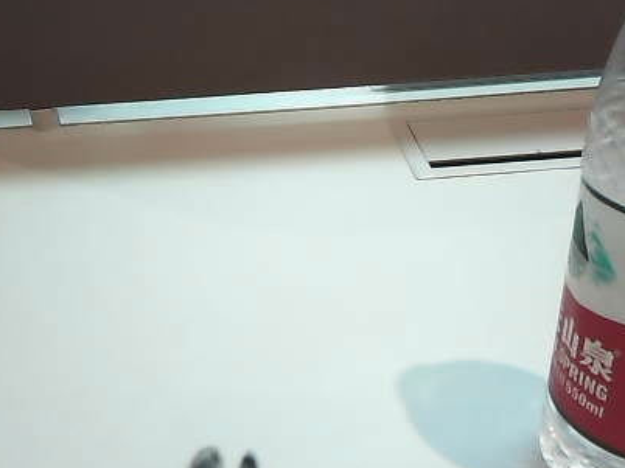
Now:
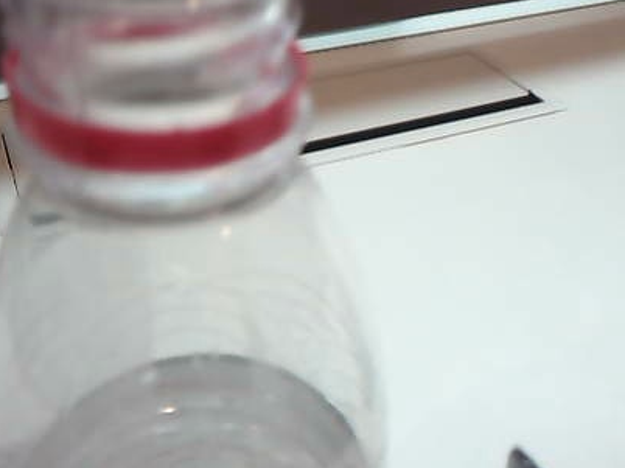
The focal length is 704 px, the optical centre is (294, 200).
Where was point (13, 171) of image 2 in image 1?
[414, 142]
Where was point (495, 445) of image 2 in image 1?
out of view
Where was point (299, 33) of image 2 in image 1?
out of view
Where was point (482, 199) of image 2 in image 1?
out of view
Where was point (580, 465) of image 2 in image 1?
out of view
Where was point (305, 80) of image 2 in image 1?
out of view
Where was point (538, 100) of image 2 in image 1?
out of view
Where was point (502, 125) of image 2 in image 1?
out of view
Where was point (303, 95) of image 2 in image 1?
out of view
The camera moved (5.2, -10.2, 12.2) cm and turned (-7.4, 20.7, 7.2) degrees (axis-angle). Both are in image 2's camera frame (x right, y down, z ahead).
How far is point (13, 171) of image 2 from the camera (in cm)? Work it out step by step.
Same point in image 1: (414, 142)
Lens distortion: small
Corrected for the turn = (414, 142) rotated by (7.4, -20.7, -7.2) degrees = (142, 49)
Parallax in x = 142 - 13 = 129 px
Pixels from centre = 142 - 294 = -152 px
Depth = (focal length × move right - pixels from centre × move ahead) / parallax = (704 × 5.2 - (-152) × 12.2) / 129 = (3660.8 - (-1854.4)) / 129 = 5515.2 / 129 = 42.8 cm
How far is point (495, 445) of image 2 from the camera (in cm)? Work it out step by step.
Same point in image 1: out of view, so can't triangulate
Depth by eye ≈ 28.6 cm
